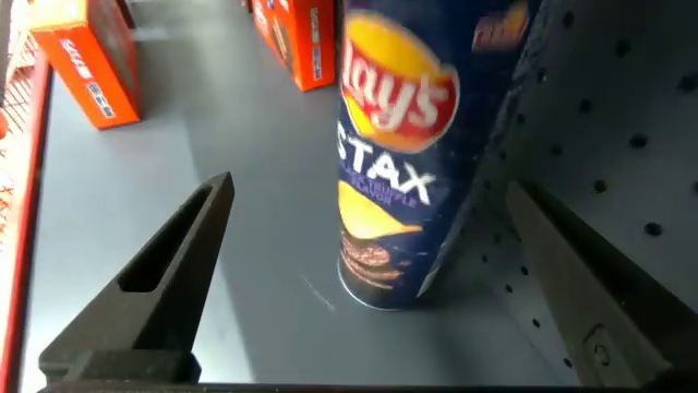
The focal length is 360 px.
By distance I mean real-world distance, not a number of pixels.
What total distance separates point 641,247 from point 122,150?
0.41 meters

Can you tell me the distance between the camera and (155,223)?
0.29m

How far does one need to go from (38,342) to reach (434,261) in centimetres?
25.6

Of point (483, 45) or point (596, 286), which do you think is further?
point (483, 45)

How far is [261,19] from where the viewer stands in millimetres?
453

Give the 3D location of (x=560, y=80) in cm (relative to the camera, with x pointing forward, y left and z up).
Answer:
(16.3, -9.7, 5.4)

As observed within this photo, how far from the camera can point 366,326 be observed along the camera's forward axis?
0.799 ft

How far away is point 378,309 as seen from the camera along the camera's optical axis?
0.825 feet

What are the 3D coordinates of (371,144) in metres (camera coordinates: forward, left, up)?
(0.141, -0.009, 0.021)

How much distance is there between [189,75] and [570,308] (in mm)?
465

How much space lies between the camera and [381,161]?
0.14 meters

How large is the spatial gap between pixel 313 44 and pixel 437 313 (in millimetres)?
278

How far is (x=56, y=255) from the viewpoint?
0.27 meters

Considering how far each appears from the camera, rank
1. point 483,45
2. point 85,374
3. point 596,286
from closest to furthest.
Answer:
1. point 85,374
2. point 596,286
3. point 483,45

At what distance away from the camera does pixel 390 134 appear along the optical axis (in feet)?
0.43

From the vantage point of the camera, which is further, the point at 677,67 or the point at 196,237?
the point at 677,67

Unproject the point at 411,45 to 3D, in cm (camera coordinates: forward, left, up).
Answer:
(10.4, -1.8, 4.5)

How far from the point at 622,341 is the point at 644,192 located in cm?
10.3

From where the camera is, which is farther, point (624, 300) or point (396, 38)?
point (396, 38)

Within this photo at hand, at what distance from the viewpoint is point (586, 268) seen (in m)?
0.08

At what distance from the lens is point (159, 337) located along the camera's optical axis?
0.07 m

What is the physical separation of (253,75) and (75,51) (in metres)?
0.19

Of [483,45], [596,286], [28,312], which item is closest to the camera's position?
[596,286]
